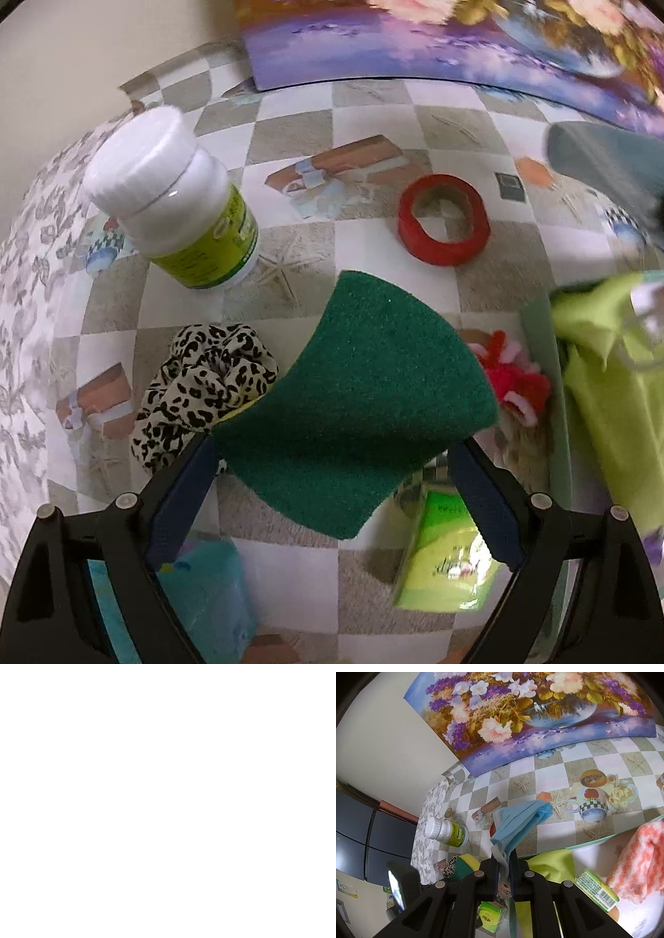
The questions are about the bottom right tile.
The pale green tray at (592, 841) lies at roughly 12.8 centimeters from the camera.
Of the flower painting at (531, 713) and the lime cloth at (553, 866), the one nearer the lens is the lime cloth.
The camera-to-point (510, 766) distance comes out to 30.9 centimeters.
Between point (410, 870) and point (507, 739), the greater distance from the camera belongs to point (507, 739).
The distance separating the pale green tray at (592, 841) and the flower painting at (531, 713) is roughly 25.9 centimeters.
